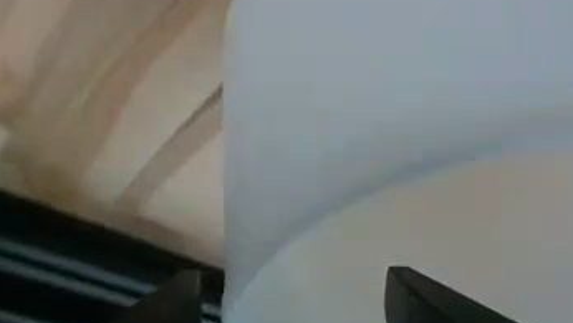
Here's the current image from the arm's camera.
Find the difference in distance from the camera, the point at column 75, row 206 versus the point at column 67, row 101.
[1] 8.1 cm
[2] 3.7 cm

2

